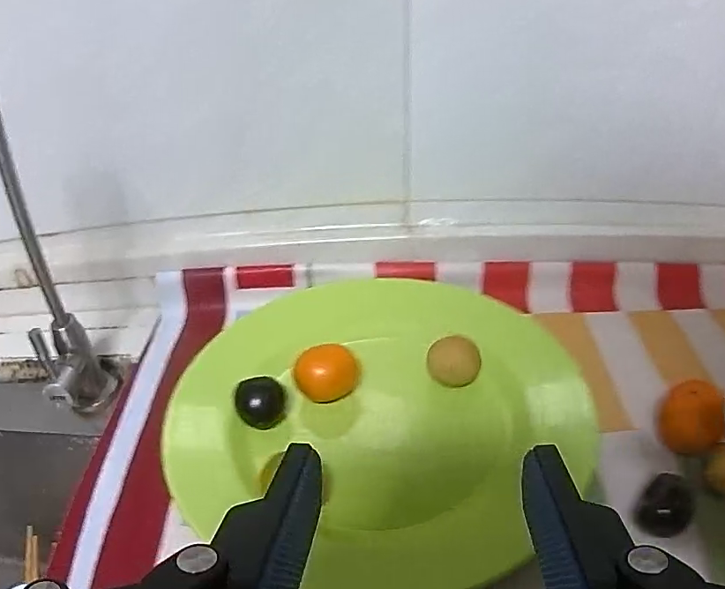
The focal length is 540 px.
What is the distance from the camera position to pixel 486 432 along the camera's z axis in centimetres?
26.3

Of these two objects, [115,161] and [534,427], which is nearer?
[534,427]

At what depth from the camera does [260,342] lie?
31.8 centimetres

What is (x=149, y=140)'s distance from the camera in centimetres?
33.2

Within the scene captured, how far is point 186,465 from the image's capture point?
0.242 meters

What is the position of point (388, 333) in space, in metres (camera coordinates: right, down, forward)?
(0.016, 0.024, 0.328)

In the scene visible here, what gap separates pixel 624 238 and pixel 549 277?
0.214 feet

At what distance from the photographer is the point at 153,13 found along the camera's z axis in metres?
0.283

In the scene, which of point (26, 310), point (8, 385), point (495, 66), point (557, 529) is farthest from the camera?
point (26, 310)

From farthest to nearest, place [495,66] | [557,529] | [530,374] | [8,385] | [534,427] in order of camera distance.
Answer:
[8,385] > [495,66] > [530,374] > [534,427] > [557,529]

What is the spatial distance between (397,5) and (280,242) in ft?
0.556

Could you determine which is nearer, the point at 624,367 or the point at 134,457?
the point at 134,457

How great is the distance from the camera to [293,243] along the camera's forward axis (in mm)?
360

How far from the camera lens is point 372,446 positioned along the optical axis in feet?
0.864

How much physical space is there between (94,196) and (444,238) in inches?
9.87

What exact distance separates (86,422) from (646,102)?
0.423 meters

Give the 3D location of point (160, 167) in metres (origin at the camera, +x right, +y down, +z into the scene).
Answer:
(-0.137, -0.086, 0.343)

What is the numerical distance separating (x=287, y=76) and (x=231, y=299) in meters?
0.153

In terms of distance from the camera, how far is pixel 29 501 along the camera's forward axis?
26.1 cm

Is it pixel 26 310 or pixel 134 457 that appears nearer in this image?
pixel 134 457

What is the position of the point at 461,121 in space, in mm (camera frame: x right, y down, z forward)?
(61, -110, 327)

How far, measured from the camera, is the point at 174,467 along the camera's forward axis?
9.39 inches

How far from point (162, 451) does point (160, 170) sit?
19.2 centimetres
